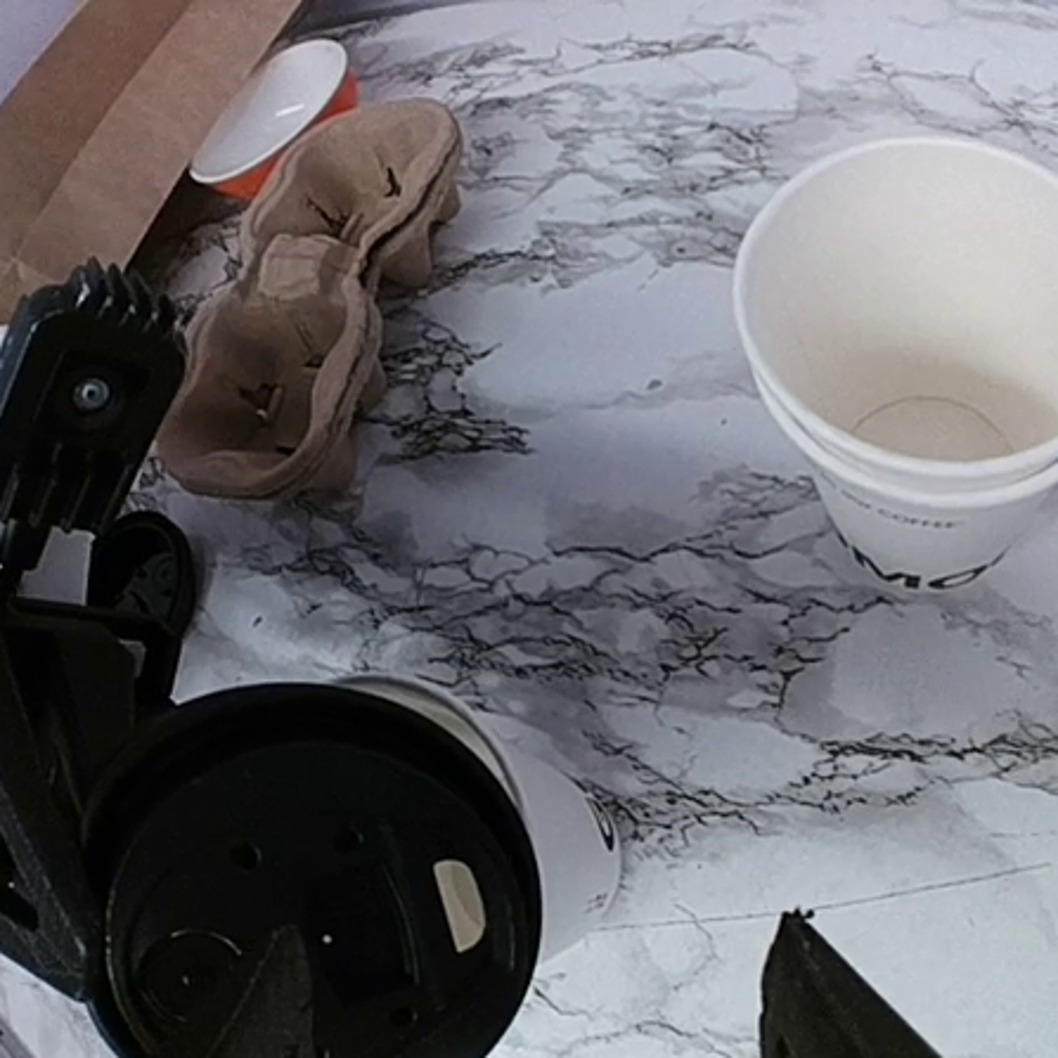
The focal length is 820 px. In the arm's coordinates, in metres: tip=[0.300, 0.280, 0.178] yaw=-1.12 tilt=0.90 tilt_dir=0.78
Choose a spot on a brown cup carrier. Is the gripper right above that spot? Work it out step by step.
Brown cup carrier: pixel (287, 368)
Where the gripper would land: (735, 905)
Gap right in the picture ≈ -0.182 m
Gap up in the picture ≈ 0.238 m
Picture right, in the arm's axes = (cos(yaw), sin(yaw)) = (cos(-1.12), sin(-1.12)) = (0.436, -0.900)
Picture up, in the arm's axes = (-sin(yaw), cos(yaw)) = (0.900, 0.436)
Move = gap right × picture right + gap up × picture up = -0.182 × (0.436, -0.900) + 0.238 × (0.900, 0.436) = (0.135, 0.268) m
New position = tip + move = (0.300, 0.280) + (0.135, 0.268) = (0.435, 0.548) m
Distance to move = √(0.135² + 0.268²) = 0.300 m
Lined up (within 0.02 m)? 0.300 ≥ 0.02, so no
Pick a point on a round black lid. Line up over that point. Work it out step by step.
Round black lid: pixel (323, 810)
Where the gripper would land: (735, 905)
Gap right in the picture ≈ -0.039 m
Gap up in the picture ≈ 0.023 m
Picture right, in the arm's axes = (cos(yaw), sin(yaw)) = (cos(-1.12), sin(-1.12)) = (0.436, -0.900)
Picture up, in the arm's axes = (-sin(yaw), cos(yaw)) = (0.900, 0.436)
Move = gap right × picture right + gap up × picture up = -0.039 × (0.436, -0.900) + 0.023 × (0.900, 0.436) = (0.004, 0.045) m
New position = tip + move = (0.300, 0.280) + (0.004, 0.045) = (0.304, 0.325) m
Distance to move = √(0.004² + 0.045²) = 0.045 m
Lined up before the move (within 0.02 m)? 0.045 ≥ 0.02, so no
